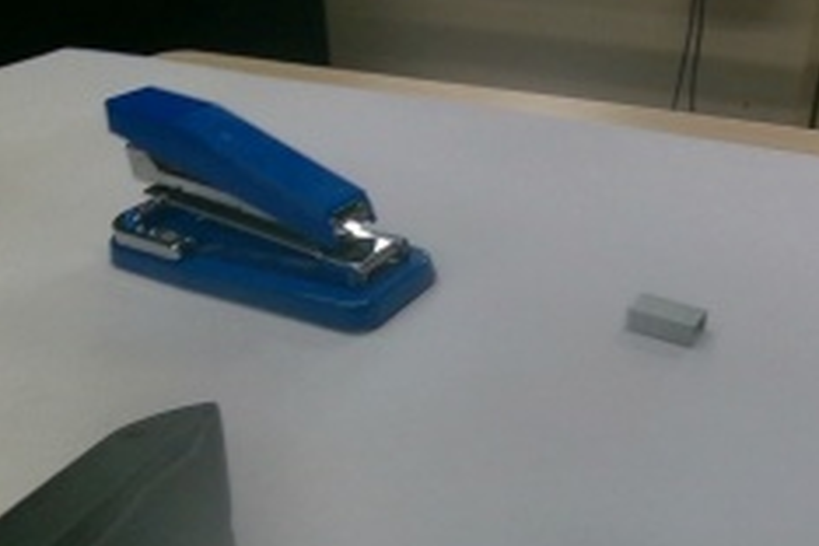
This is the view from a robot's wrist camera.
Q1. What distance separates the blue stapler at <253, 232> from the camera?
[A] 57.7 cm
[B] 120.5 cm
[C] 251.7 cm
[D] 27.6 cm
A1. [D]

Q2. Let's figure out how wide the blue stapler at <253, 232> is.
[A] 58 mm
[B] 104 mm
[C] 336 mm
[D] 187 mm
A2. [A]

